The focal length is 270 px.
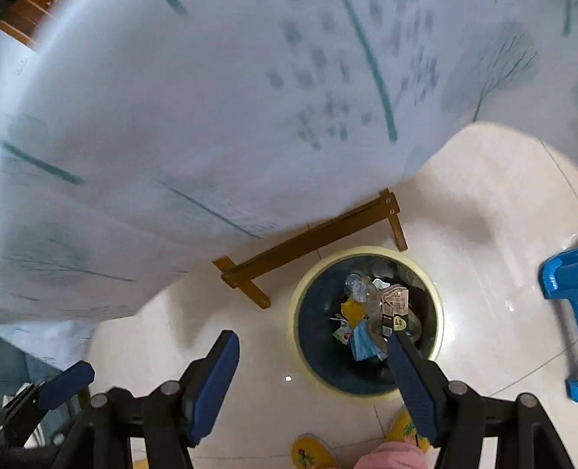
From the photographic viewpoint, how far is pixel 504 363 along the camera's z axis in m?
0.397

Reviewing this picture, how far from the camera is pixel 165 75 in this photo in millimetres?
72

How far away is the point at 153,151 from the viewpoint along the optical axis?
0.327 feet

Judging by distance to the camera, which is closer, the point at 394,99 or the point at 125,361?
the point at 394,99

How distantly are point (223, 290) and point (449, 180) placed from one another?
2.332ft

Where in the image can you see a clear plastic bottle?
(362, 289)

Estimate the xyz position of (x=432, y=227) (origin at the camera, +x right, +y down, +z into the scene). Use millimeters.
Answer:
(343, -24, 572)

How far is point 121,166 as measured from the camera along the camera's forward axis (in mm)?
99

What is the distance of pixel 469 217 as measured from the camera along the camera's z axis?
1.764 feet

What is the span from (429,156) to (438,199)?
0.495 m

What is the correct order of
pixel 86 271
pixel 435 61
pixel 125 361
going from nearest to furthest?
pixel 435 61, pixel 86 271, pixel 125 361

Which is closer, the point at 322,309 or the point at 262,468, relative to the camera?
the point at 322,309

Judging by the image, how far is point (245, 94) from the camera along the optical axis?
9.0 cm

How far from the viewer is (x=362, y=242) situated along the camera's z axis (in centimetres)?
64.1

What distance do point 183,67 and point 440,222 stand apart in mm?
637

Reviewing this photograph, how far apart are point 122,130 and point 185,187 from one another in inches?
1.91

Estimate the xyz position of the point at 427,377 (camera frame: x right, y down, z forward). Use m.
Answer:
(0.047, 0.049, 0.072)

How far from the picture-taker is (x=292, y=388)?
1.966 ft
